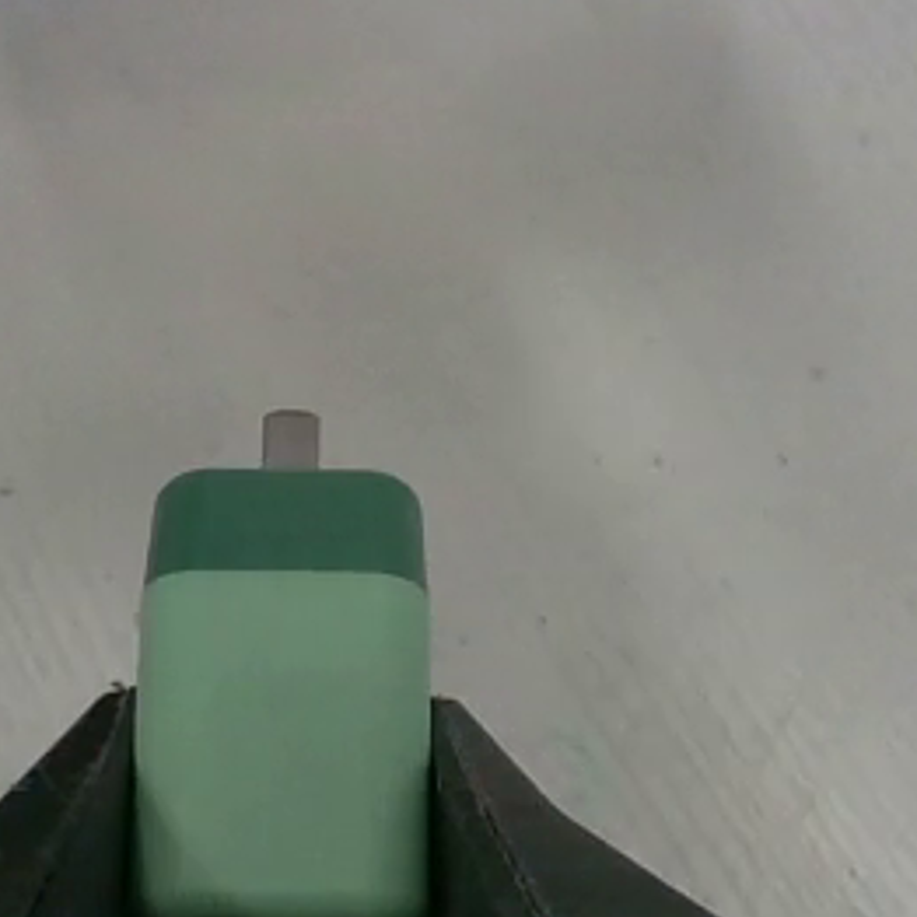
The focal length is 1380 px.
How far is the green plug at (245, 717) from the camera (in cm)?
11.9
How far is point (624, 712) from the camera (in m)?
0.231
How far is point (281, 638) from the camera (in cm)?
12.2
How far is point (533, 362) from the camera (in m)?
0.245
